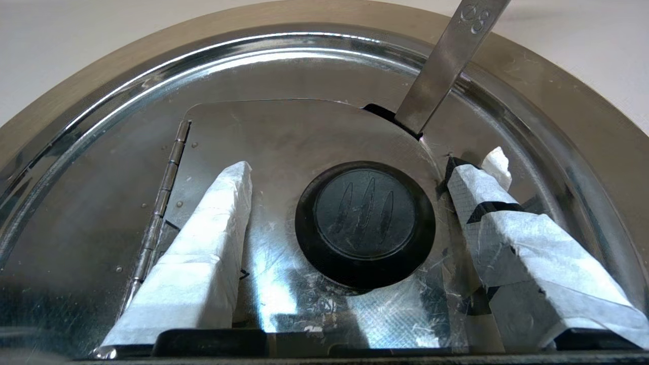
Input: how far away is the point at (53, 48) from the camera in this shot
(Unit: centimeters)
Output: approx. 19.0 centimeters
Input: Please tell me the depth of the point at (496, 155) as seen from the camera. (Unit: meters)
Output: approx. 0.125 meters
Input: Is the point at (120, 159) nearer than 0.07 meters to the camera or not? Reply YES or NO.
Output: NO
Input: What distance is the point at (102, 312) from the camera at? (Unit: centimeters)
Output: approx. 10.3 centimeters
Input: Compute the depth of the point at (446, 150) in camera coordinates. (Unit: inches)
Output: approx. 5.0 inches
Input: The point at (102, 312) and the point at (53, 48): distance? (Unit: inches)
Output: approx. 6.8 inches
